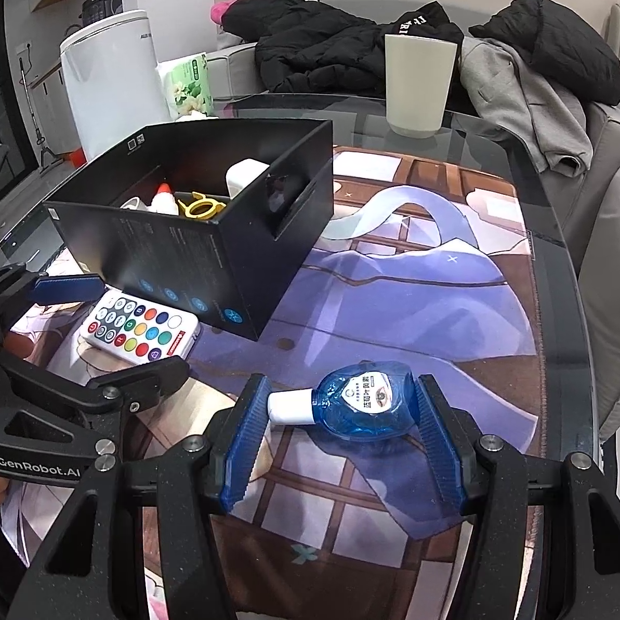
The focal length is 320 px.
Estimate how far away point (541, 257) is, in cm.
20.8
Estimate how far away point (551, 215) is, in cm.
24.9
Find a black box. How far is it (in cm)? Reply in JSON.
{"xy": [227, 269], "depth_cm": 12.1}
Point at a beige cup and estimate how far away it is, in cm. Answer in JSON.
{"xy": [418, 65], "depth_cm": 27.1}
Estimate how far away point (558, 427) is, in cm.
12.5
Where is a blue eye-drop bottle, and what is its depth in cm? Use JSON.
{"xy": [363, 403], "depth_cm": 10.8}
